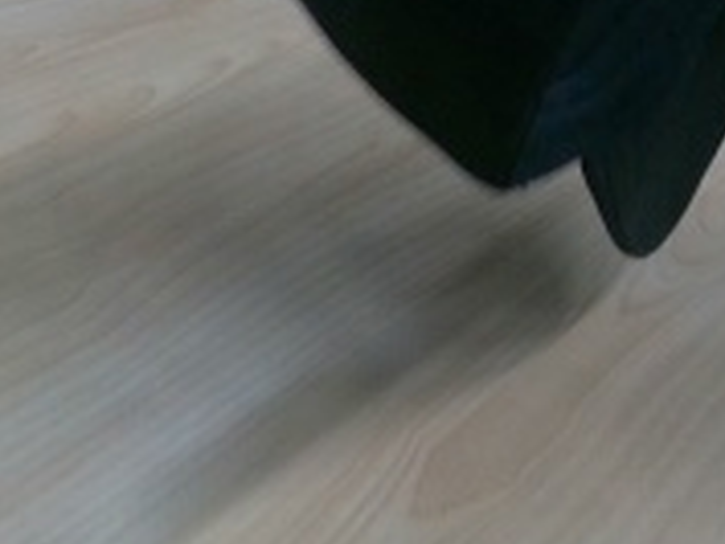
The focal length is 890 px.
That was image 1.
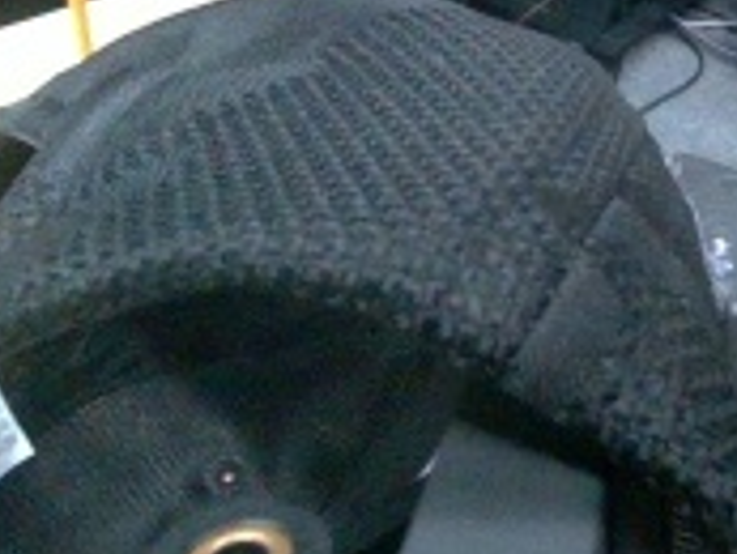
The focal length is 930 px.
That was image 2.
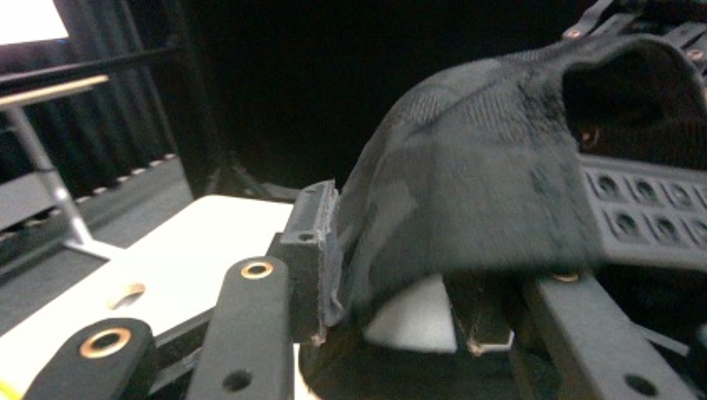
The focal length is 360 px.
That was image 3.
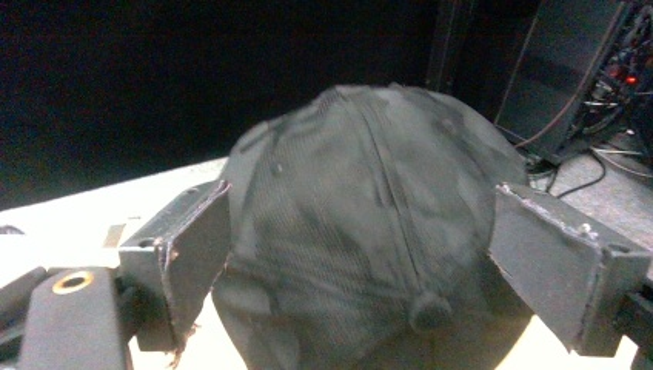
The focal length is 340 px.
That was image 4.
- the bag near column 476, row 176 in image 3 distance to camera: 8.2 centimetres
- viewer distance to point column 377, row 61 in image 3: 100.5 centimetres
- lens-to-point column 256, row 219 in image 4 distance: 14.6 centimetres
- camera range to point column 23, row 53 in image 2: 61.9 centimetres
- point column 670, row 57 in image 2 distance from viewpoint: 192.6 centimetres
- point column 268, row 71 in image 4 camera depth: 115.1 centimetres
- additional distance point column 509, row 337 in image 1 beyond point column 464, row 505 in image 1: 6.0 centimetres
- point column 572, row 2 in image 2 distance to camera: 168.3 centimetres
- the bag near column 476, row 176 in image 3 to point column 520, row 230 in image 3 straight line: 1.5 centimetres
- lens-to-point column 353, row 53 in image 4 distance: 127.5 centimetres
